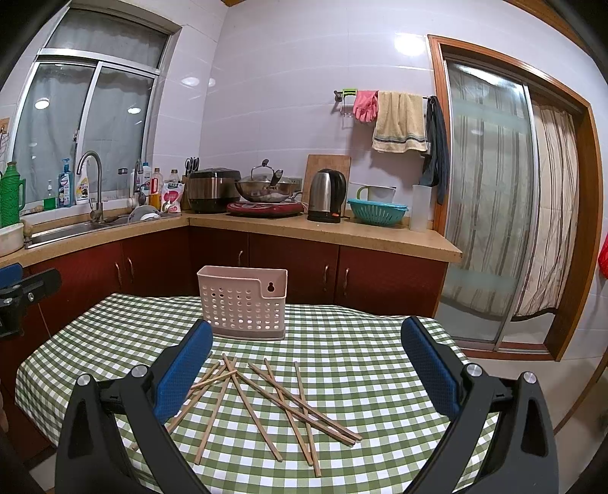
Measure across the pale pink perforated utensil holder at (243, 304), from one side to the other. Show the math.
Real span: about 15.6 cm
Edge pixels: (240, 339), (242, 267)
Span in the image = sqrt((242 - 240)^2 + (339 - 267)^2) = 72 px
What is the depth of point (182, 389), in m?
0.072
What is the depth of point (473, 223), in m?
1.243
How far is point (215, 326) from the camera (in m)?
0.465
